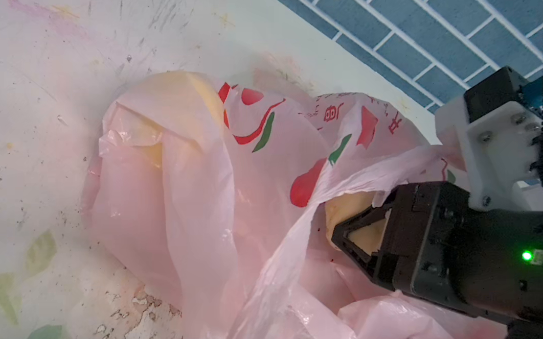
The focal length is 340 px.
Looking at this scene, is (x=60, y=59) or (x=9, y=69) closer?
(x=9, y=69)

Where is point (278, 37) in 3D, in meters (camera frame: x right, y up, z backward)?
(0.002, 0.160, -0.520)

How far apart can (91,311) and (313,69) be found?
43.2cm

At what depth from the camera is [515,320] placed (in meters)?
0.18

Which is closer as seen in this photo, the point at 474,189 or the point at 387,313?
the point at 474,189

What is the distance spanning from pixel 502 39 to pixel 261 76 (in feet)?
1.33

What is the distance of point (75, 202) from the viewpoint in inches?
8.87

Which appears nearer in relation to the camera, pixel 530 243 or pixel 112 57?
pixel 530 243

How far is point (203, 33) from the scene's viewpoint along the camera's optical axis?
0.42m

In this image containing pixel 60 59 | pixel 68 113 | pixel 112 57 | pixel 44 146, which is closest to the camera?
pixel 44 146

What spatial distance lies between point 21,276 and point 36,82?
15.2 cm

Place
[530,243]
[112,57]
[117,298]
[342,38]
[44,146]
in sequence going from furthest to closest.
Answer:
[342,38] > [112,57] > [44,146] > [117,298] > [530,243]

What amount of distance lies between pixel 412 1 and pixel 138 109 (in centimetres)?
50.9

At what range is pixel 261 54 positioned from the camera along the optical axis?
0.47 meters

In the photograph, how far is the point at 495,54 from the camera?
671 mm

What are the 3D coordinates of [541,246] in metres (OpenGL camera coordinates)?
(0.114, -0.034, -0.177)

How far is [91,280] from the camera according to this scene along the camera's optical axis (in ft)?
0.67

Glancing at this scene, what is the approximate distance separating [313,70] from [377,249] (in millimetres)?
339

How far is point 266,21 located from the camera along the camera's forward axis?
0.52m

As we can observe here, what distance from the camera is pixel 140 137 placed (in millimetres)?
224

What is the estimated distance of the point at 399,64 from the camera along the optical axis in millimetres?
681

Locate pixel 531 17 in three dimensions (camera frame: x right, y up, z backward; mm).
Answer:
(347, 184, -631)

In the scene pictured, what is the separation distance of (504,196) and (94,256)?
0.24 meters
